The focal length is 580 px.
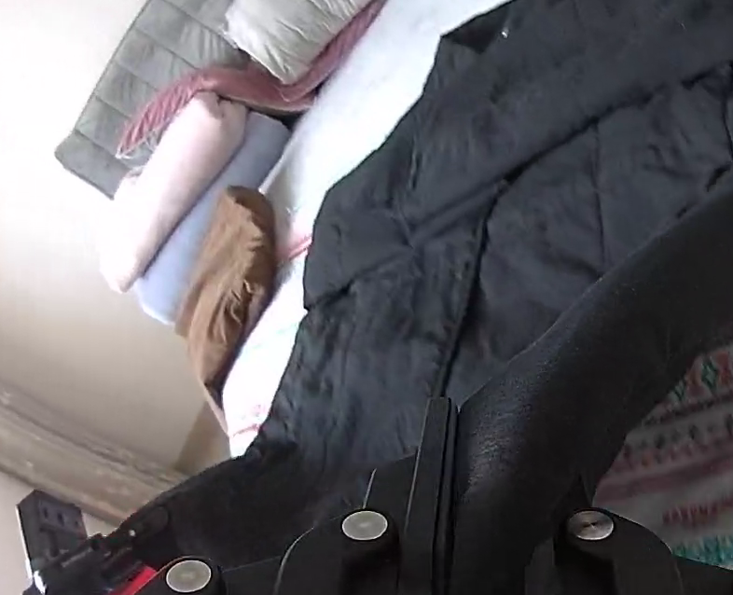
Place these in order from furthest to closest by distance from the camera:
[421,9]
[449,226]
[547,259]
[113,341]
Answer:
[113,341], [421,9], [449,226], [547,259]

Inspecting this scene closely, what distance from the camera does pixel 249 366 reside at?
2.856ft

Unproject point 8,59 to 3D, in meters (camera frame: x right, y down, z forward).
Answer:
(-1.460, -0.872, 1.803)

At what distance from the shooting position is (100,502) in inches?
71.29

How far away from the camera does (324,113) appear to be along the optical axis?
4.557 feet

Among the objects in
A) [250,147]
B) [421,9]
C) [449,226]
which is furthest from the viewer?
[250,147]

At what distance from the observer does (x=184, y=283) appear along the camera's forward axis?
5.110 ft

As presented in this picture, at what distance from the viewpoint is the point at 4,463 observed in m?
1.64

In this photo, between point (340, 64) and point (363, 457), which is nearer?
point (363, 457)

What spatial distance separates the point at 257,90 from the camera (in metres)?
1.60

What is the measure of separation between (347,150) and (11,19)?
5.905ft

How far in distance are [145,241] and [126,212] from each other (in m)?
0.10

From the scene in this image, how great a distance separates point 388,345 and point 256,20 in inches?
53.29

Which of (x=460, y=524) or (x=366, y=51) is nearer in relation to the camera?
(x=460, y=524)

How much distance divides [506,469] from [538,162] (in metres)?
0.40

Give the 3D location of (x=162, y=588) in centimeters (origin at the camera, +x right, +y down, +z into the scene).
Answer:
(-3.0, 4.0, 6.9)

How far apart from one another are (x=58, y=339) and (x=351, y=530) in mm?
2366

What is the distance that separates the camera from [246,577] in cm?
7.9

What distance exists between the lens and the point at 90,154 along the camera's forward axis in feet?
6.34

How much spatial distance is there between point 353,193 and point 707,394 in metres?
0.52

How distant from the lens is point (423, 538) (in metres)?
0.08

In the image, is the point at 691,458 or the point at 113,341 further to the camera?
the point at 113,341

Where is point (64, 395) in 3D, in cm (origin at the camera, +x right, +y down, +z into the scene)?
(-126.8, 41.3, 213.4)
